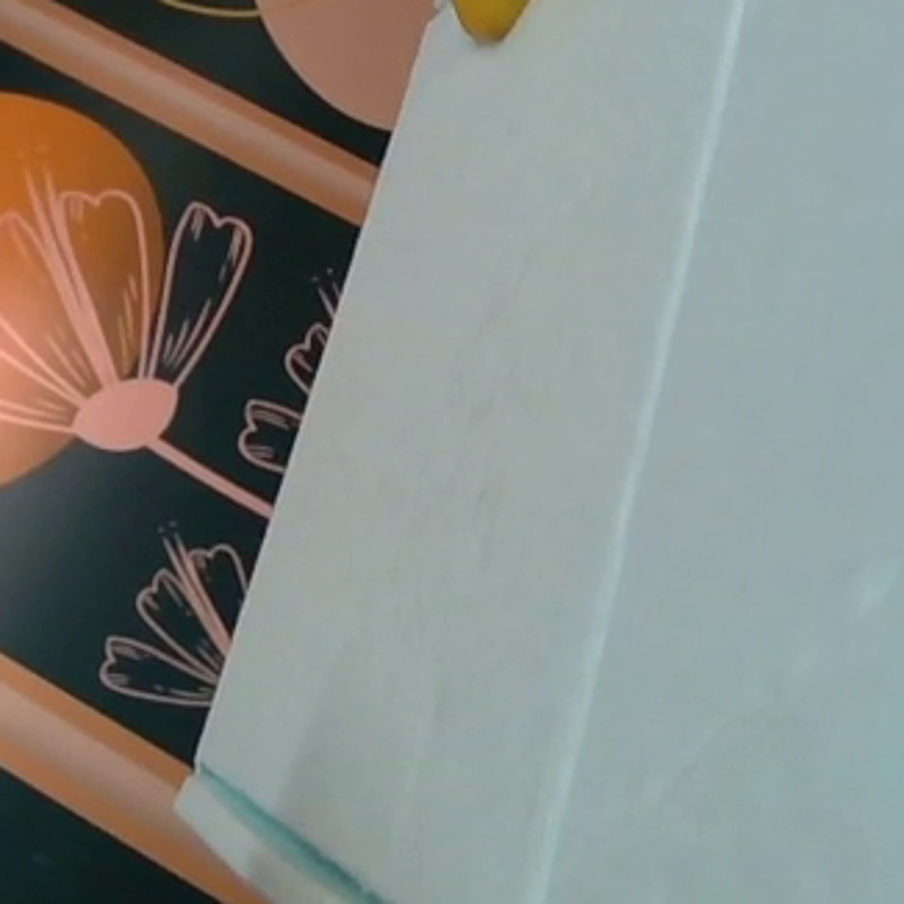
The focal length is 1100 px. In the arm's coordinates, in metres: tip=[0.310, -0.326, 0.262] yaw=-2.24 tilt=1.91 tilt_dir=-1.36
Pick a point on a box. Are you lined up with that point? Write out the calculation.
Box: pixel (705, 345)
Going straight down, the gripper lands at: (473, 791)
Gap right in the image ≈ 0.039 m
Gap up in the image ≈ -0.016 m, ignoring height (the point only appears above the landing spot because of the viewpoint)
Image right, in the arm's axes = (cos(yaw), sin(yaw)) = (cos(-2.24), sin(-2.24)) = (-0.620, -0.784)
Image up, in the arm's axes = (-sin(yaw), cos(yaw)) = (0.784, -0.620)
Move = gap right × image right + gap up × image up = 0.039 × (-0.620, -0.784) + (-0.016) × (0.784, -0.620) = (-0.037, -0.021) m
Target = tip + move = (0.310, -0.326) + (-0.037, -0.021) = (0.273, -0.347) m
Length of the move = √((-0.037)² + (-0.021)²) = 0.043 m
Lined up (within 0.02 m)? 0.043 ≥ 0.02, so no
